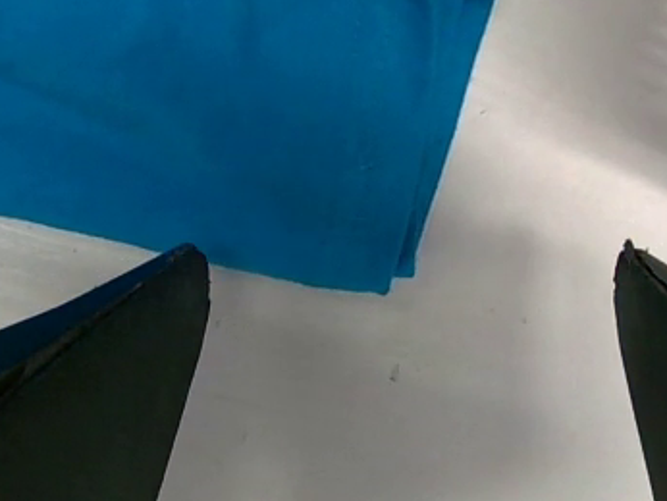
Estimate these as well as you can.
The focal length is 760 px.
Question: What's the depth of point [413, 367] in this frame? (in mm) No need to be exact. Just the number.
Answer: 196

Question: How much distance separates the camera from point [376, 64]? (in mm) No need to be exact. Just the number.
Answer: 171

Question: What depth does the camera see point [139, 72] at? (in mm) No need to be exact. Just the number.
Answer: 165

Question: distance from camera to point [272, 237]? (in mm) No need to be exact. Just the number.
Answer: 181

Question: camera to point [336, 56] distance pls
(in mm) No need to be exact. Just the number.
Answer: 169

Question: How much is the distance from point [274, 318] to point [413, 367]? (in mm) No need to be exact. Just the number.
Answer: 38

Question: What is the distance between the camera and point [342, 421]? (in mm) No need to be exact. Just the number.
Answer: 198

Question: Along the viewing direction, how far away is point [274, 318]? (in mm) No need to be exact. Just the number.
Answer: 187

